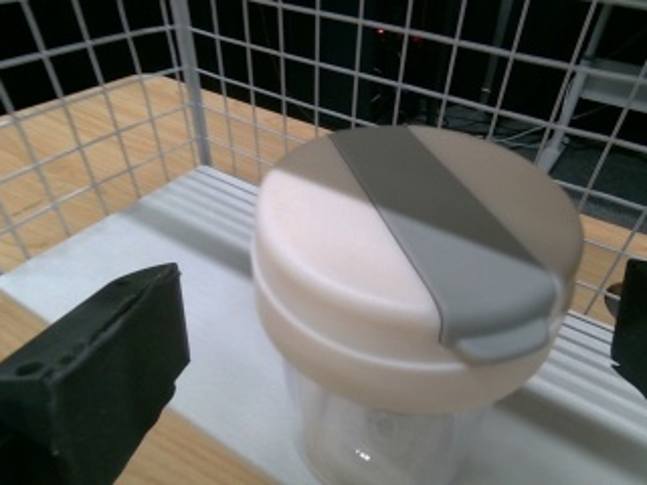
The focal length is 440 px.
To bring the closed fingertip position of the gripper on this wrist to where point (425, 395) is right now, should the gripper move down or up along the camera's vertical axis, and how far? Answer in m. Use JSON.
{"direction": "down", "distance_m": 0.022}

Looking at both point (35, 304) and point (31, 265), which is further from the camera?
point (31, 265)

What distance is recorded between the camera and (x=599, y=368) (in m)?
0.20

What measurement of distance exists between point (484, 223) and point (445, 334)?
0.03 m

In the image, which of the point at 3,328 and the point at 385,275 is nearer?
the point at 385,275

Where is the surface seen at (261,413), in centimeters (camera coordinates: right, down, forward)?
(-2.5, 7.2, 18.6)

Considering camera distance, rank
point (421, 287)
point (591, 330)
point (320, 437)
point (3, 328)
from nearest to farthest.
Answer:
point (421, 287) < point (320, 437) < point (591, 330) < point (3, 328)

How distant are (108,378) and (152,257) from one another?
20.8 cm

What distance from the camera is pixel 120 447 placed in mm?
67

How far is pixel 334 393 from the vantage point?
9.6 cm

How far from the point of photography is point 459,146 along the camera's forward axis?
123 mm

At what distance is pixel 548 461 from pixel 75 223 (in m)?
0.31

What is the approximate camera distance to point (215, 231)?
27.9 centimetres

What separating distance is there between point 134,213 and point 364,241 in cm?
24.0

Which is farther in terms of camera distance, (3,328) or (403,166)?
(3,328)

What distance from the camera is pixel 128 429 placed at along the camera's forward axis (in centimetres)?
6.9

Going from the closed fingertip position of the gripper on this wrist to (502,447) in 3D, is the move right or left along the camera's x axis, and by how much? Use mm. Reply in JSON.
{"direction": "right", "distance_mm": 54}

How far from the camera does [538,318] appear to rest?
0.08 meters

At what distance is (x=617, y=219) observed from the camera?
1.47 metres

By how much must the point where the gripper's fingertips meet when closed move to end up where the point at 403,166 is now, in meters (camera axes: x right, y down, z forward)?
(0.003, -0.028, 0.002)

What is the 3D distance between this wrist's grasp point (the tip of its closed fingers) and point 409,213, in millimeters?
20

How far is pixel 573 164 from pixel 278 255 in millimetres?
1899

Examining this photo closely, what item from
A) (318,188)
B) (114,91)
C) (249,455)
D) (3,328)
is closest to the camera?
(318,188)

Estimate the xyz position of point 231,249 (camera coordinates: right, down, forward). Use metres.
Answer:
(-0.054, 0.004, 0.265)

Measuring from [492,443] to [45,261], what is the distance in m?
0.25

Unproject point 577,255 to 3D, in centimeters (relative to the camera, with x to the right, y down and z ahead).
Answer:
(5.4, 0.3, 8.9)

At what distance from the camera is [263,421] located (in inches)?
7.22
